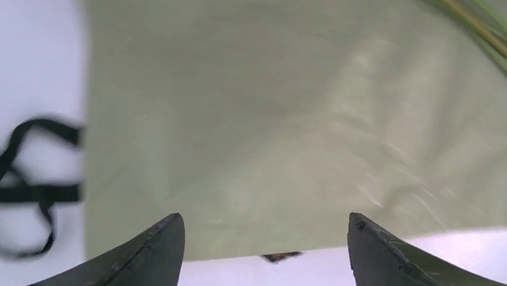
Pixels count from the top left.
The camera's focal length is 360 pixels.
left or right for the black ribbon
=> Compared with the jaws, the black ribbon is off to the left.
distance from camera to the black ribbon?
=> The black ribbon appears at a camera distance of 37.4 centimeters.
